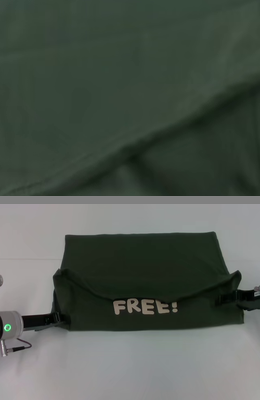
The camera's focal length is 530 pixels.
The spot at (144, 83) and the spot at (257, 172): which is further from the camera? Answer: the spot at (144, 83)
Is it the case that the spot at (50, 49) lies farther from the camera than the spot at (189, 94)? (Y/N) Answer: Y
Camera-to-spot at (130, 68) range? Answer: 27.5 centimeters
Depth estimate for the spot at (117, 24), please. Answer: 28.8 centimeters
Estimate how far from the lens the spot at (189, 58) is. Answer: 26.2 centimeters
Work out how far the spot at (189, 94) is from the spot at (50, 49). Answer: 9.0 centimeters
